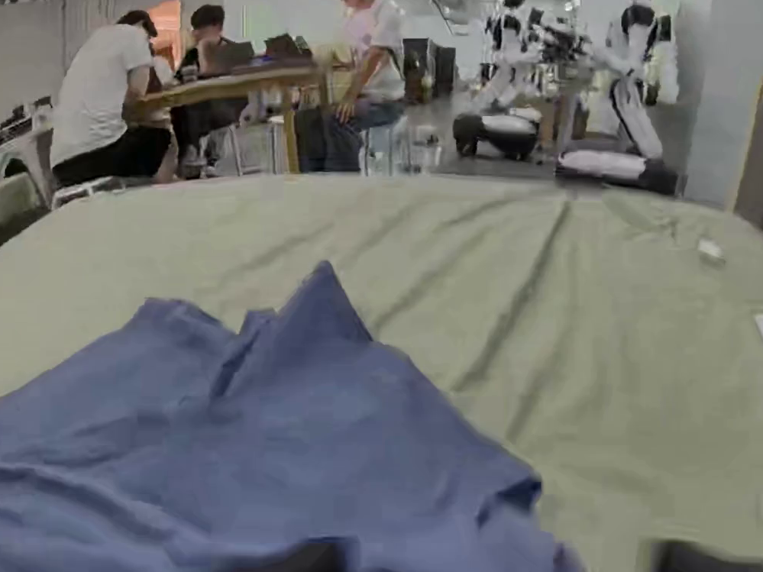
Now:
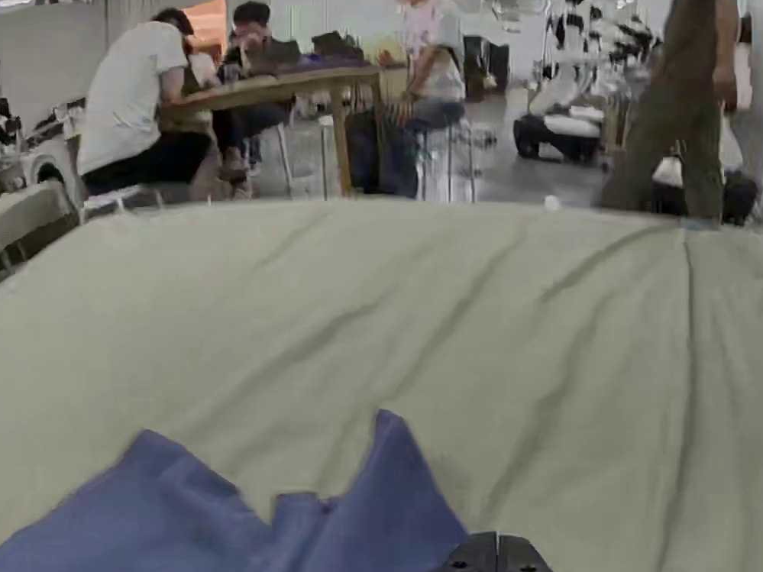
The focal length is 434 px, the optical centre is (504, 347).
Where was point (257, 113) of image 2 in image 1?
[212, 111]
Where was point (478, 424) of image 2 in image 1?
[380, 287]
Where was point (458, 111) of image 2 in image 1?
[397, 109]
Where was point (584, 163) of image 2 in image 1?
[520, 160]
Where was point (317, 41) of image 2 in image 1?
[269, 43]
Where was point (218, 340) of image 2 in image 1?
[199, 258]
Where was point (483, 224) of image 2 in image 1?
[403, 187]
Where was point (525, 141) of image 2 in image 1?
[464, 140]
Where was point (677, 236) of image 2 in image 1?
[563, 193]
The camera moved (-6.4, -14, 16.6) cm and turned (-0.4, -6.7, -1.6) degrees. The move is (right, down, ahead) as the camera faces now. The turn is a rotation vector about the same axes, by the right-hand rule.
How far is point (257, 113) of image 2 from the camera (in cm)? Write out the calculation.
Match in image 1: (212, 111)
Lens distortion: too large to triangulate
Depth by eye ≈ 203.2 cm
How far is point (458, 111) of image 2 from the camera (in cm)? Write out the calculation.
Match in image 1: (397, 109)
Lens distortion: too large to triangulate
Depth by eye ≈ 190.5 cm
